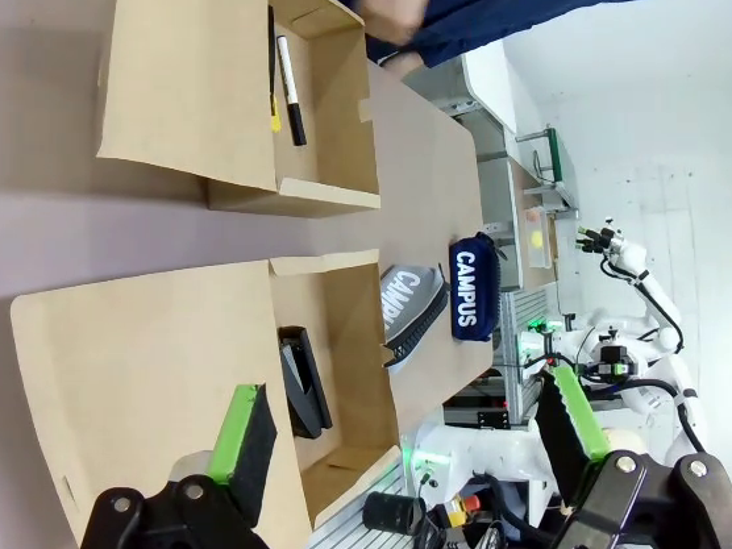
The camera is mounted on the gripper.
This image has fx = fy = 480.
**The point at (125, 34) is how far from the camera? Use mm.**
225 mm

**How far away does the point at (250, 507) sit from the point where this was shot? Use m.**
0.105 m

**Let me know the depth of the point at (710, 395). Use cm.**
268.1 cm

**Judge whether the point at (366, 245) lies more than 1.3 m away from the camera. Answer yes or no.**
No

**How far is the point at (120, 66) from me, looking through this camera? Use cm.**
22.2 cm

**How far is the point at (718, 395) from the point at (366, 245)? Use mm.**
3291 mm

